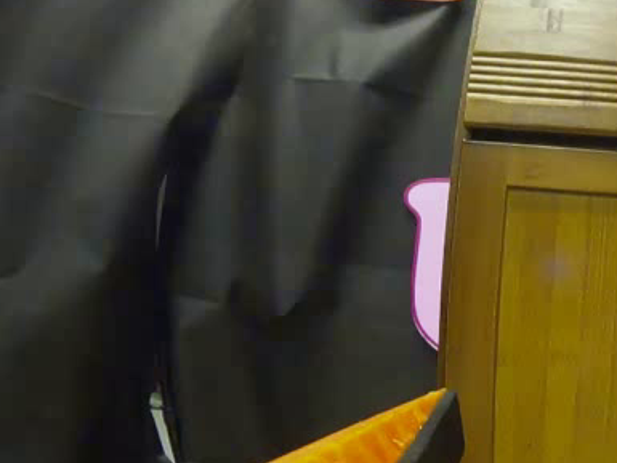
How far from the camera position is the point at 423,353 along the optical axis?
693 millimetres

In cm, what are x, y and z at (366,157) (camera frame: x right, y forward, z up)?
(8.0, 71.0, 11.5)

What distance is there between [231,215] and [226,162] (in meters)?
0.07

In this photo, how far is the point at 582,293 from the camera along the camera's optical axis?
28.0 cm

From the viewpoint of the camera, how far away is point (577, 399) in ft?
0.92

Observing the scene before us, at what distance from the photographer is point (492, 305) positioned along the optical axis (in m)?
0.30

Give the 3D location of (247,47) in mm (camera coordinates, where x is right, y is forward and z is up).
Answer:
(-104, 673, 269)

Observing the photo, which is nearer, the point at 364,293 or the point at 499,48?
the point at 499,48

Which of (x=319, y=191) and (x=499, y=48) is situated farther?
(x=319, y=191)

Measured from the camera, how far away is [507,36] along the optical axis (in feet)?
0.98

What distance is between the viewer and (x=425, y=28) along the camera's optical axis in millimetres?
689

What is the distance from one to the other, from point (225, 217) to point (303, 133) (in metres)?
0.17

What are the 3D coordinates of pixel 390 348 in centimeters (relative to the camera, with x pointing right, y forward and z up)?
(10.3, 70.4, -18.4)

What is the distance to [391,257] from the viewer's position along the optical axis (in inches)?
27.76

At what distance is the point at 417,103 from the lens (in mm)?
699

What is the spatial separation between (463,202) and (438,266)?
1.288 ft

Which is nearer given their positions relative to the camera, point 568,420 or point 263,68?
point 568,420

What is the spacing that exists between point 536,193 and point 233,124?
470 mm

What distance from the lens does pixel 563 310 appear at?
284 millimetres

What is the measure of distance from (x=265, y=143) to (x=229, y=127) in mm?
58

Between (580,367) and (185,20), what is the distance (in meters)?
0.60
